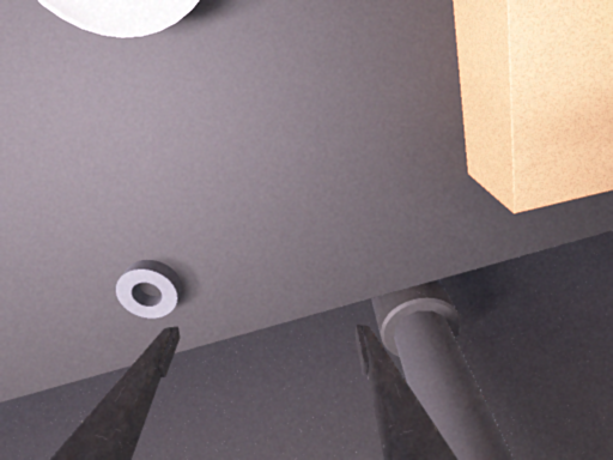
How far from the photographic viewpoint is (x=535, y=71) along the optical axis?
0.245 m

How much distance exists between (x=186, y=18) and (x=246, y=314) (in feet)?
0.981

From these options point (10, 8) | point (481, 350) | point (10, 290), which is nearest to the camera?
point (10, 8)

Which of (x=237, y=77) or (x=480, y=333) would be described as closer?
(x=237, y=77)

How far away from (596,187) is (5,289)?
56.6cm

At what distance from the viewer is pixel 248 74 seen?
32.9 cm

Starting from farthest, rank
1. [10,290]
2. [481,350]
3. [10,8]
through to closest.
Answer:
[481,350]
[10,290]
[10,8]

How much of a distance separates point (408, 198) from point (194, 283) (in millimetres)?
244

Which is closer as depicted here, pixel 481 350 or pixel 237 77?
pixel 237 77

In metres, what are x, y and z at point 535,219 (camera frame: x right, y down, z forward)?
(0.232, -0.010, 0.395)

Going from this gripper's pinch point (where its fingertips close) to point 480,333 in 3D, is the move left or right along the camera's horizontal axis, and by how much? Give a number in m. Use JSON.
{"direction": "right", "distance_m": 0.236}

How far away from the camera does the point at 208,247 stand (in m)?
0.405

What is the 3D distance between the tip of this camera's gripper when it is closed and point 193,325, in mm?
346

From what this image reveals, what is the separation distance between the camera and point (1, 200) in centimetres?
37.9

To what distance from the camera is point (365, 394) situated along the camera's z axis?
0.477 m

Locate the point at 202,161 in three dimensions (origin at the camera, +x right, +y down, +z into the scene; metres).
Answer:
(-0.096, -0.064, 0.363)

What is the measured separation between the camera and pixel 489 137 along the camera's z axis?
30.2 cm

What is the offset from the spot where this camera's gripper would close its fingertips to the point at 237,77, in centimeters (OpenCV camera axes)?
(-4.5, -16.4, 19.4)

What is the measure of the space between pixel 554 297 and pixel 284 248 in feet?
1.202

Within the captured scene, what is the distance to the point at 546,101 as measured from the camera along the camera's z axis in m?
0.254

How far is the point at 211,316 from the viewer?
44.8 centimetres

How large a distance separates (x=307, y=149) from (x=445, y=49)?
0.464ft

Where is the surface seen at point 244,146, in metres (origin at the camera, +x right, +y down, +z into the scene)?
(-0.056, -0.076, 0.357)

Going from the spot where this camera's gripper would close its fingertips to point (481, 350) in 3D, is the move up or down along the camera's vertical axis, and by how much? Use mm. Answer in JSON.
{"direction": "down", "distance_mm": 112}

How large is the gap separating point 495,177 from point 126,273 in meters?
0.355

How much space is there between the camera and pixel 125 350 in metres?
0.470

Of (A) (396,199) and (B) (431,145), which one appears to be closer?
(B) (431,145)
